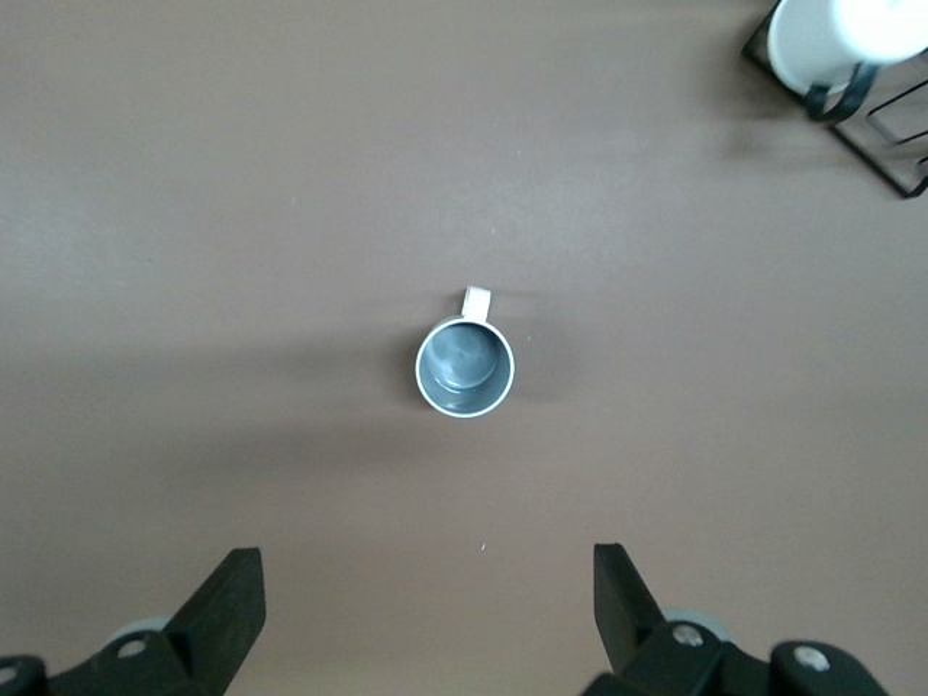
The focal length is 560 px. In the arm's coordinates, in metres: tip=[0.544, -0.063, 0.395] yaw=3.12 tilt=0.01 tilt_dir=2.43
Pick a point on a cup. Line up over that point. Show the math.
Cup: at (466, 363)
Going straight down, the gripper lands at: (448, 362)
Gap right in the picture ≈ 0.017 m
Gap up in the picture ≈ -0.002 m
Picture right, in the arm's axes = (cos(yaw), sin(yaw)) = (cos(3.12), sin(3.12)) = (-1.000, 0.022)
Picture up, in the arm's axes = (-sin(yaw), cos(yaw)) = (-0.022, -1.000)
Move = gap right · picture right + gap up · picture up = 0.017 · (-1.000, 0.022) + (-0.002) · (-0.022, -1.000) = (-0.017, 0.002) m
New position = tip + move = (0.544, -0.063) + (-0.017, 0.002) = (0.527, -0.061) m
Length of the move = √((-0.017)² + 0.002²) = 0.017 m
Lined up already (within 0.02 m)? 0.017 < 0.02, so yes
